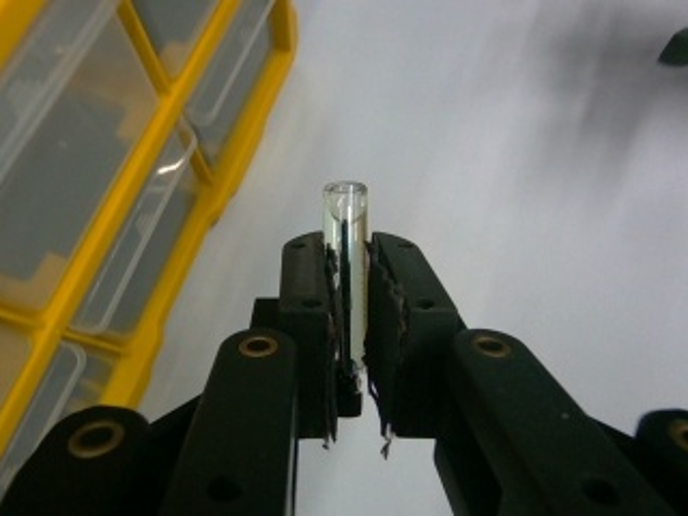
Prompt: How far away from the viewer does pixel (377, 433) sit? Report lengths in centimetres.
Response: 29.1 centimeters

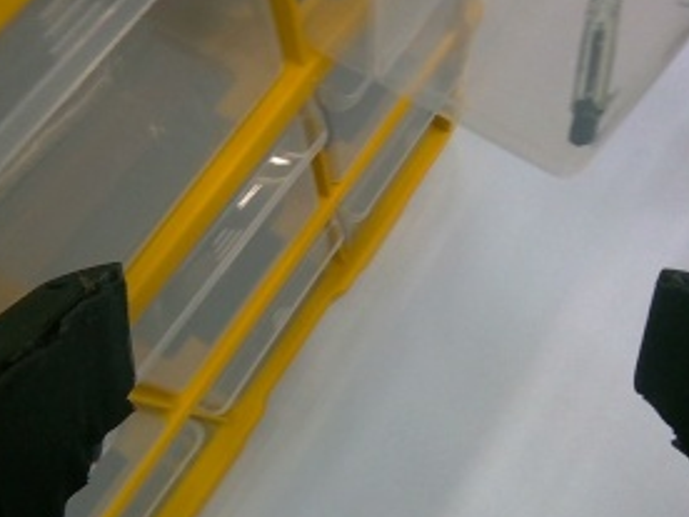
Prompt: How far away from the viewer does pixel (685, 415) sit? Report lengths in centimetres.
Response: 8.4 centimeters

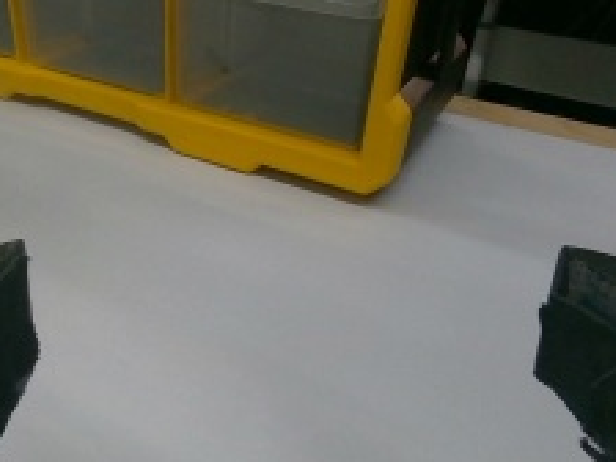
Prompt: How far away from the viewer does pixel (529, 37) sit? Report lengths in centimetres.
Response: 164.4 centimeters

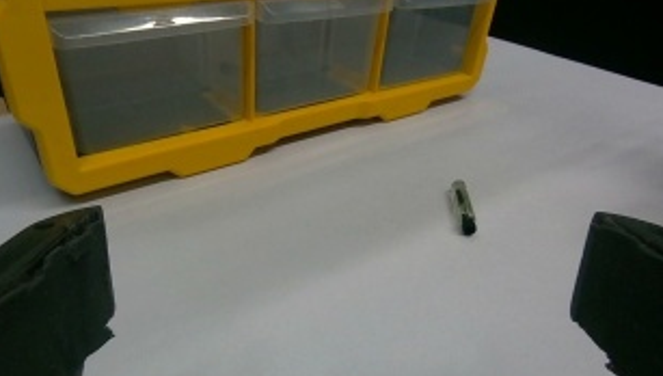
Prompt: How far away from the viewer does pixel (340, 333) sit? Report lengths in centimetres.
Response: 21.3 centimeters

